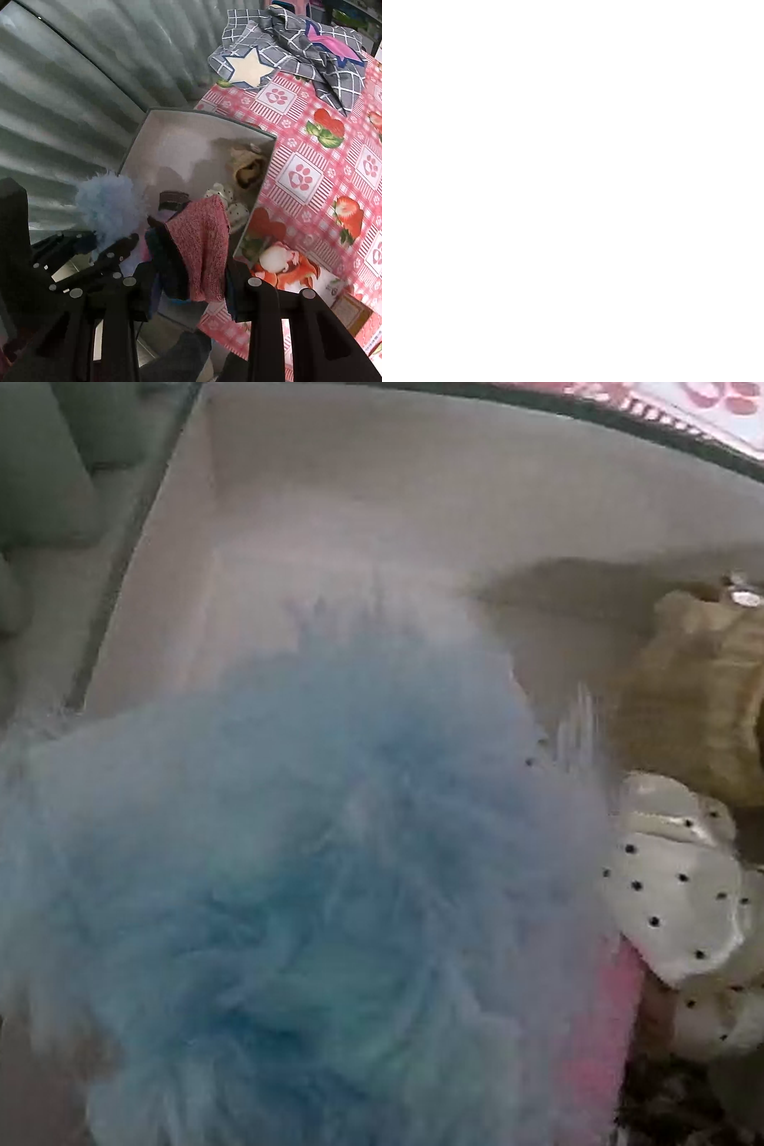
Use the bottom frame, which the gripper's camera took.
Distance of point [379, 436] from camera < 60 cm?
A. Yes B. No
A
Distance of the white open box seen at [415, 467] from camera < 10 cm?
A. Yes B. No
B
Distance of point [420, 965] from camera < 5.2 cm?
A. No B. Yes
A
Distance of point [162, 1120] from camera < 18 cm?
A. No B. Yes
B
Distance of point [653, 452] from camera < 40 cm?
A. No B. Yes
B
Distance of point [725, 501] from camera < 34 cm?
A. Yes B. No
A
